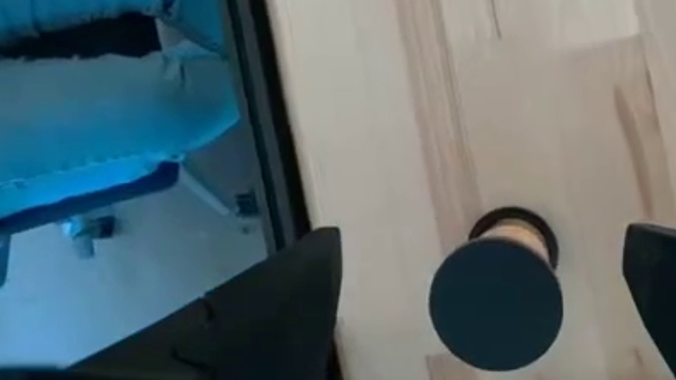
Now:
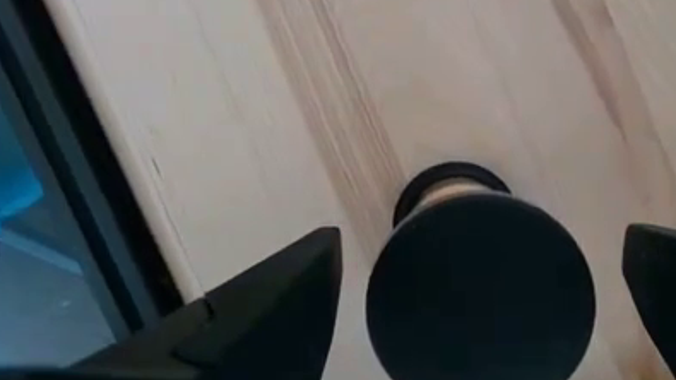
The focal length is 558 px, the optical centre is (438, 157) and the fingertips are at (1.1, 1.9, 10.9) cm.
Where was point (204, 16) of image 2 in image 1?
[371, 69]
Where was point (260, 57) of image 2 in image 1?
[402, 103]
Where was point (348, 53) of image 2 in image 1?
[461, 112]
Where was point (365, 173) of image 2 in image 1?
[455, 200]
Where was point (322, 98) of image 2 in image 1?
[437, 138]
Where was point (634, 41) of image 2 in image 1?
[673, 145]
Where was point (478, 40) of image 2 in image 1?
[554, 123]
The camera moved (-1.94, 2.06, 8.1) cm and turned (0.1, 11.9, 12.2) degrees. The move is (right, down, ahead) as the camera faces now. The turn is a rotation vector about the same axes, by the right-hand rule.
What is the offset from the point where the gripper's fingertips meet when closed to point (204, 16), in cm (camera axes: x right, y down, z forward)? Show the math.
Match in image 1: (371, 69)
Lens distortion: small
Without the rotation = (371, 69) rotated by (-0.1, -11.9, -12.2) degrees = (231, 95)
Disparity in y = 95 - 16 = 79 px
Pixels from centre = 95 - 157 = -62 px
Depth = (focal length · move down - pixels from centre · move ahead) / disparity = (558 · 2.06 - (-62) · 8.1) / 79 = (1149.48 - (-502.2)) / 79 = 1651.68 / 79 = 20.9 cm
Right of the camera = (x - centre x) · depth / focal length = (204 - 438) · 20.9 / 558 = -8.8 cm
Down from the camera = (y - centre y) · depth / focal length = (16 - 157) · 20.9 / 558 = -5.3 cm
Offset = (right, down, depth) - fingertips = (-8.8, -5.3, 20.9) - (1.1, 1.9, 10.9) = (-9.9, -7.2, 10.0) cm
Would closing now pinch that exact spot? no
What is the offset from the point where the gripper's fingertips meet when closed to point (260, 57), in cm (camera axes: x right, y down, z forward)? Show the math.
Match in image 1: (402, 103)
Lens distortion: small
Without the rotation = (402, 103) rotated by (-0.1, -11.9, -12.2) degrees = (272, 124)
Disparity in y = 124 - 57 = 67 px
Pixels from centre = 124 - 157 = -33 px
Depth = (focal length · move down - pixels from centre · move ahead) / disparity = (558 · 2.06 - (-33) · 8.1) / 67 = (1149.48 - (-267.3)) / 67 = 1416.78 / 67 = 21.1 cm
Right of the camera = (x - centre x) · depth / focal length = (260 - 438) · 21.1 / 558 = -6.7 cm
Down from the camera = (y - centre y) · depth / focal length = (57 - 157) · 21.1 / 558 = -3.8 cm
Offset = (right, down, depth) - fingertips = (-6.7, -3.8, 21.1) - (1.1, 1.9, 10.9) = (-7.8, -5.7, 10.2) cm
Would closing now pinch that exact spot? no
